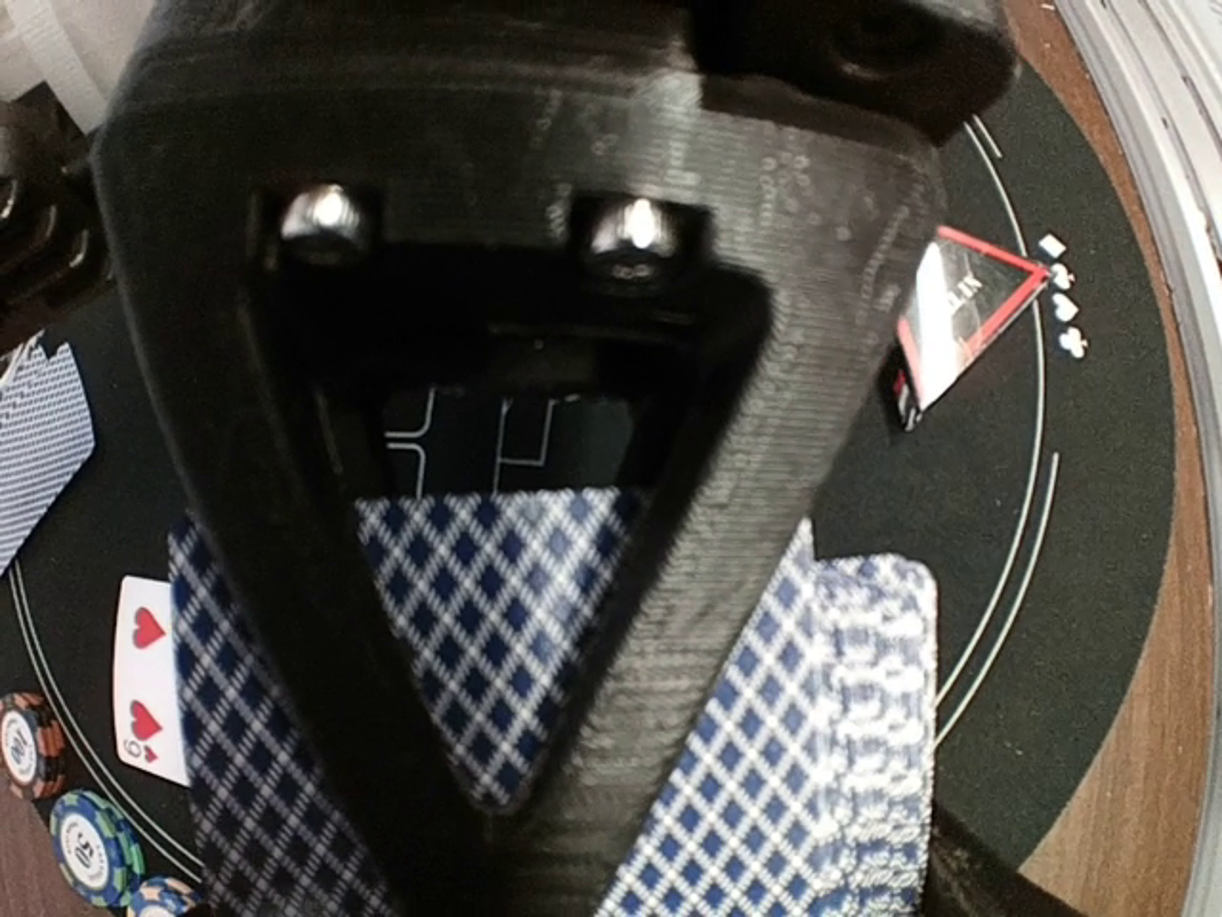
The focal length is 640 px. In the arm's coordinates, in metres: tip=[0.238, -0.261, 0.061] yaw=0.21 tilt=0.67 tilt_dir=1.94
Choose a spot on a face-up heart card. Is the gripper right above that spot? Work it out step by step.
Face-up heart card: at (146, 677)
Spot straight below the gripper: (660, 753)
Gap right in the picture ≈ -0.158 m
Gap up in the picture ≈ 0.005 m
Picture right, in the arm's axes = (cos(yaw), sin(yaw)) = (cos(0.21), sin(0.21)) = (0.978, 0.208)
Picture up, in the arm's axes = (-sin(yaw), cos(yaw)) = (-0.208, 0.978)
Move = gap right × picture right + gap up × picture up = -0.158 × (0.978, 0.208) + 0.005 × (-0.208, 0.978) = (-0.156, -0.028) m
Target = tip + move = (0.238, -0.261) + (-0.156, -0.028) = (0.082, -0.289) m
Distance to move = √((-0.156)² + (-0.028)²) = 0.158 m
Lined up (within 0.02 m)? 0.158 ≥ 0.02, so no
